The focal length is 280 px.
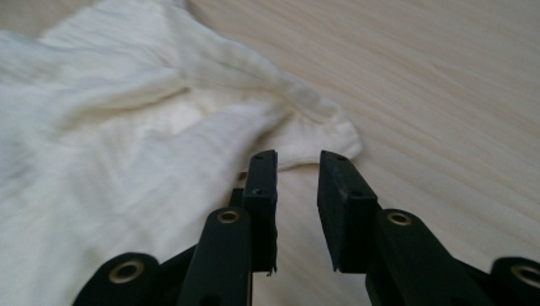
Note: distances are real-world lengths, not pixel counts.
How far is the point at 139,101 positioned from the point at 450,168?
18.7cm

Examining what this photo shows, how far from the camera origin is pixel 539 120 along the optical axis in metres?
0.157

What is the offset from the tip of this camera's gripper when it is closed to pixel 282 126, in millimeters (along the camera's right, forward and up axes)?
(-1, 53, 24)

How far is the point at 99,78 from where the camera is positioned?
0.190 meters

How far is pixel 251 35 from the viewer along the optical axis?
207 millimetres

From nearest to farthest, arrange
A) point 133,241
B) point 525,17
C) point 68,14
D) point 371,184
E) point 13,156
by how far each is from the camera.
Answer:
1. point 133,241
2. point 371,184
3. point 13,156
4. point 525,17
5. point 68,14

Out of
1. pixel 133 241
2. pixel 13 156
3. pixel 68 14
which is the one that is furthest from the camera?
pixel 68 14

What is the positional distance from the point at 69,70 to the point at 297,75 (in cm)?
16.2

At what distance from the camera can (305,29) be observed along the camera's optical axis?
20.6cm

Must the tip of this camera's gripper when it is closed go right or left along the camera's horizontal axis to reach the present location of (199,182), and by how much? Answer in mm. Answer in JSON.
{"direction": "left", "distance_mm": 44}

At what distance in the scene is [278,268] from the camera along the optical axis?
0.417 ft

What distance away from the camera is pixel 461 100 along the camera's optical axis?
167 millimetres

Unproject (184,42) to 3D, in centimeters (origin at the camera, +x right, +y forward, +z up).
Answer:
(-5.9, 19.3, 7.8)

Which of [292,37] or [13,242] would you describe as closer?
[13,242]

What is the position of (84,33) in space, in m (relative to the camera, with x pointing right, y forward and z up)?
(-0.148, 0.221, 0.097)

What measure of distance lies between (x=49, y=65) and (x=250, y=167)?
0.200 meters

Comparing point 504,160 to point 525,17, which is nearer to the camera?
point 504,160

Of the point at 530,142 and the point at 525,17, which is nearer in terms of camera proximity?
the point at 530,142

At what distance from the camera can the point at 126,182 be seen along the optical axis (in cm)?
14.7

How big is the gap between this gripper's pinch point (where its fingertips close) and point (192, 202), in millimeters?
51

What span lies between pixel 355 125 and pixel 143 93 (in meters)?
0.135

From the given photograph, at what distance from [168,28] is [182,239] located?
6.28 inches

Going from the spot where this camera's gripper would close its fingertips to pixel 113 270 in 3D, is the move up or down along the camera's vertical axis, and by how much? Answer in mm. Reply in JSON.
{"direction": "down", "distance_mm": 17}

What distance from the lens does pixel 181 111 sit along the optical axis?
174 millimetres

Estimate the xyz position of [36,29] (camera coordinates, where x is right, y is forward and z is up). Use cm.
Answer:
(-19.4, 22.9, 10.3)

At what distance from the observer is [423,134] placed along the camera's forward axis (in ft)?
0.515

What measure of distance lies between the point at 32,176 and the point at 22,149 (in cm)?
2.2
